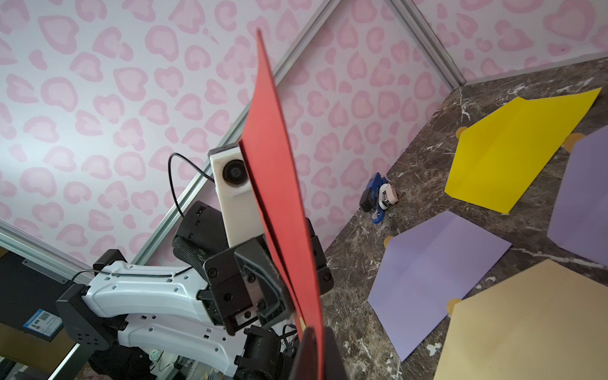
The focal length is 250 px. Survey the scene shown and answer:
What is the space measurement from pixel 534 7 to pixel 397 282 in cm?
52.2

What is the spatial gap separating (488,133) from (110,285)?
65.4 centimetres

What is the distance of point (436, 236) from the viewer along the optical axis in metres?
0.43

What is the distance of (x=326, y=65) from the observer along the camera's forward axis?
667mm

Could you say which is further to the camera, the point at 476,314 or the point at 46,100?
the point at 46,100

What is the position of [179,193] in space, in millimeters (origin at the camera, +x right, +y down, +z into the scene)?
(-332, 10, 685)

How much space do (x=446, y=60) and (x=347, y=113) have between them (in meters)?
0.30

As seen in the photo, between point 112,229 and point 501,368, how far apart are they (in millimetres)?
842

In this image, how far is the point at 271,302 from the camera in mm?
178

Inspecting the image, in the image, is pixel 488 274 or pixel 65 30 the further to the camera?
pixel 65 30

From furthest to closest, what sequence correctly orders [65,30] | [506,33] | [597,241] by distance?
[65,30]
[506,33]
[597,241]

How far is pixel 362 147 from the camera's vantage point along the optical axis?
0.73 metres

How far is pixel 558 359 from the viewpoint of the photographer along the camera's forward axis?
0.23m

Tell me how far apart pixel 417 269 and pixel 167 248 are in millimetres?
649

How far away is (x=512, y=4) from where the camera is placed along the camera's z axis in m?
0.46

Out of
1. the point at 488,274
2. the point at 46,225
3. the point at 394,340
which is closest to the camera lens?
the point at 488,274

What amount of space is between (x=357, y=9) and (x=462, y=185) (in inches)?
19.09

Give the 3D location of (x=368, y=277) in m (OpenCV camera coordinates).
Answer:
(0.139, 0.175, 0.519)

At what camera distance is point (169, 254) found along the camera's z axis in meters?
0.71

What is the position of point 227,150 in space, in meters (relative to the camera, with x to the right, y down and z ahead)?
(-0.057, -0.027, 0.193)

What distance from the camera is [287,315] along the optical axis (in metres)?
0.16

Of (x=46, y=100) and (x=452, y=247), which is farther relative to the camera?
(x=46, y=100)

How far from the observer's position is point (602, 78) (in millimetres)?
359
